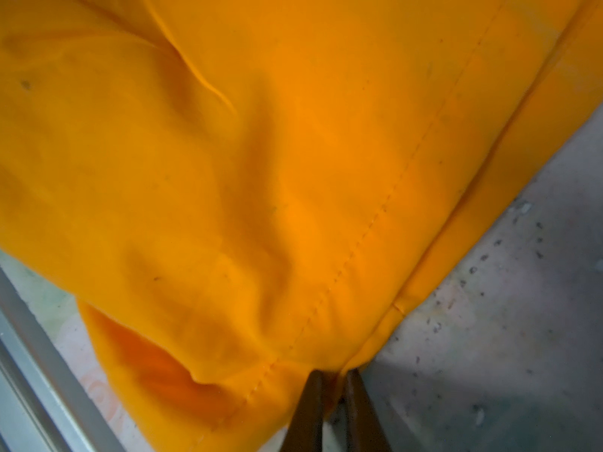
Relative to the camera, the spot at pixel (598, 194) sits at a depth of 2.9 inches.
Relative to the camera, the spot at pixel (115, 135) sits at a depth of 3.9 inches.
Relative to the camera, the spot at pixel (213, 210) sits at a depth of 3.6 inches.
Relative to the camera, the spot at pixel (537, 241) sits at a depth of 3.0 inches.
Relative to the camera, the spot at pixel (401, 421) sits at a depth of 3.3 inches.
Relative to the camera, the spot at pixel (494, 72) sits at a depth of 3.1 inches.
